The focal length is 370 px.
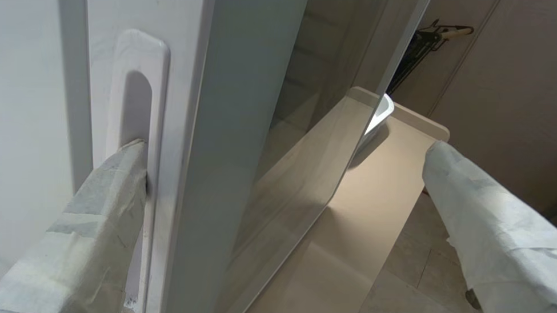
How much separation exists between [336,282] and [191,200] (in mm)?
343

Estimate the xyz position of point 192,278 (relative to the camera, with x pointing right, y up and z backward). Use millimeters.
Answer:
(-44, -62, -184)

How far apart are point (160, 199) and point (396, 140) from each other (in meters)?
0.717

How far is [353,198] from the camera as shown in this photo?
590mm

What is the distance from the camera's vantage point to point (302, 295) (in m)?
0.416

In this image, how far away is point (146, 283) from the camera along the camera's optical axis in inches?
6.39

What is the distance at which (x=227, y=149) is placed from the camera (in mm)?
150

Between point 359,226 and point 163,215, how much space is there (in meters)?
0.435

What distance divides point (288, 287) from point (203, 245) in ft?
0.879

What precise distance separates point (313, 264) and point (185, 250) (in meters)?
0.319

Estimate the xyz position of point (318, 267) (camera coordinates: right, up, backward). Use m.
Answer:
(0.048, -0.136, -0.456)

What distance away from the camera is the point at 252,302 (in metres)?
0.382

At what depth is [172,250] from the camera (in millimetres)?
152

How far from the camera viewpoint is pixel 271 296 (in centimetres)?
40.1

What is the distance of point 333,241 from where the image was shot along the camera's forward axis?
50.1cm

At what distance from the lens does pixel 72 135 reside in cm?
13.8

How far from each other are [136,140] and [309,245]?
37.8cm

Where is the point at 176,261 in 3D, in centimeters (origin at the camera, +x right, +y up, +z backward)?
(-4.5, -4.6, -15.8)
